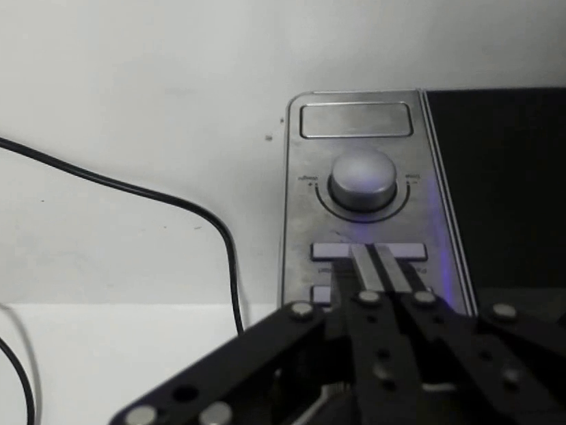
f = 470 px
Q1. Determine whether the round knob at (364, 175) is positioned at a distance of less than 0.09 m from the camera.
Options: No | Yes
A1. No

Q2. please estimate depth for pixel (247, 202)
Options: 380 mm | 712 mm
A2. 380 mm

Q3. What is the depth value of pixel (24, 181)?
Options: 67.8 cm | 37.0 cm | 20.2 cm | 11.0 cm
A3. 37.0 cm

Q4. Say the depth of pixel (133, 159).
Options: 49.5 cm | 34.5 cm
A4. 34.5 cm

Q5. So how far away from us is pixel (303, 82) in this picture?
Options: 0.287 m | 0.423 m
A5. 0.287 m

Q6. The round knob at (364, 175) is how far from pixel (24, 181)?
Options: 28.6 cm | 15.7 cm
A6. 28.6 cm

